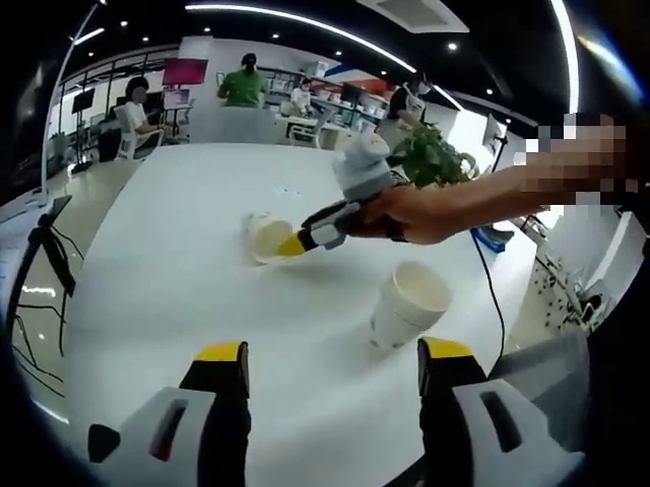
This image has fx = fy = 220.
Along the viewing direction, how far away is the spot at (424, 214)?
A) 38.5 cm B) 14.2 cm C) 23.3 cm
=> C)
What is the distance between the camera and the spot at (347, 224)?
A) 28.0 cm B) 45.5 cm C) 17.3 cm D) 73.8 cm
=> A)
Judging by depth only, is the spot at (478, 131) nearer to the viewer than the spot at (246, 271)?
A) No B) Yes
=> A)
Do you think the spot at (294, 161) or the spot at (259, 91) is closer to the camera?
A) the spot at (259, 91) B) the spot at (294, 161)
=> B)
